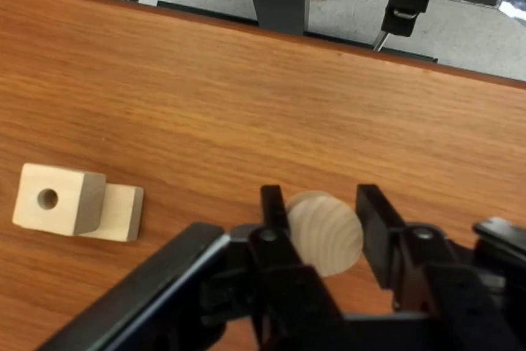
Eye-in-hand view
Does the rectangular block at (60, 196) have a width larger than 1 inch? Yes.
